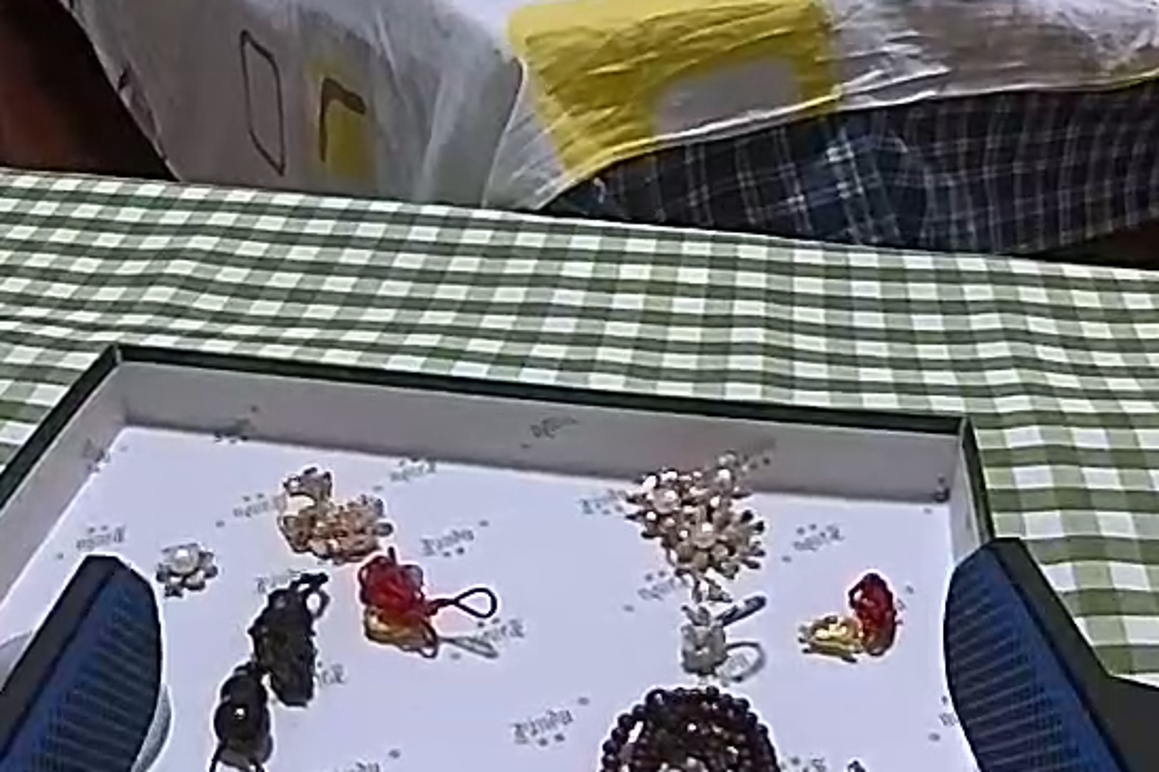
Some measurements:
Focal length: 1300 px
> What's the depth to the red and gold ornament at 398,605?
about 0.418m
